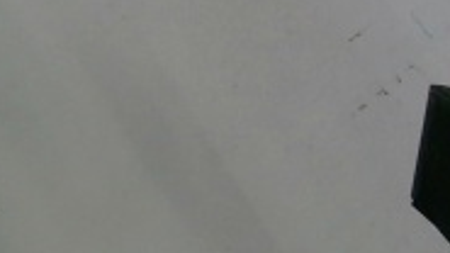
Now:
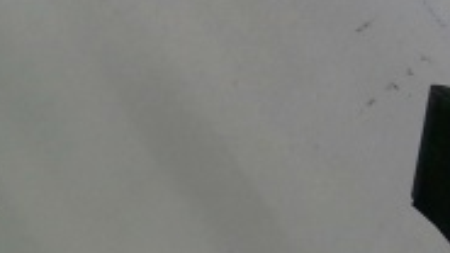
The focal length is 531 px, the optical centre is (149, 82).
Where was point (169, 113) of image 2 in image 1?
[171, 114]
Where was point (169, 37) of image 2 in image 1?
[172, 42]
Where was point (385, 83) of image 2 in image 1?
[376, 89]
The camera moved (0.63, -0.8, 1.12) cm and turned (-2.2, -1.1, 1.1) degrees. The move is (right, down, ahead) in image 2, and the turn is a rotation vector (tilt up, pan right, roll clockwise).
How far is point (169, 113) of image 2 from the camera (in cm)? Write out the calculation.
Same point in image 1: (171, 114)
Lens distortion: small
With the camera's turn undone = (171, 114) rotated by (2.2, 1.1, -1.1) degrees = (182, 93)
Parallax in y = 93 − 113 = -20 px
Pixels from centre = 93 − 82 = 11 px
Depth = (focal length × move down − pixels from centre × move ahead) ÷ parallax = (531 × (-0.8) − 11 × 1.12) ÷ (-20) = (-424.8 − 12.32) ÷ (-20) = -437.12 ÷ (-20) = 21.9 cm
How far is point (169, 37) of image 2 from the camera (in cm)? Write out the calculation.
Same point in image 1: (172, 42)
Lens distortion: small
With the camera's turn undone = (172, 42) rotated by (2.2, 1.1, -1.1) degrees = (181, 21)
Parallax in y = 21 − 37 = -16 px
Pixels from centre = 21 − 82 = -61 px
Depth = (focal length × move down − pixels from centre × move ahead) ÷ parallax = (531 × (-0.8) − (-61) × 1.12) ÷ (-16) = (-424.8 − (-68.32)) ÷ (-16) = -356.48 ÷ (-16) = 22.3 cm
